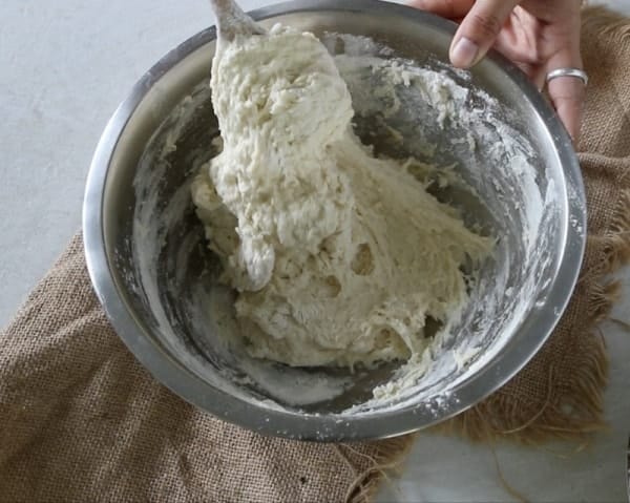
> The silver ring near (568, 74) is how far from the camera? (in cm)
Maybe 58.6 centimeters.
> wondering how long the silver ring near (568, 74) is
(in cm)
It measures roughly 2.0 centimeters.
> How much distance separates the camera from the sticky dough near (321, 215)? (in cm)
That's 54.2 centimeters.
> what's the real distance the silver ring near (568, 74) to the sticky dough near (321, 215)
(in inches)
Close to 6.0 inches.
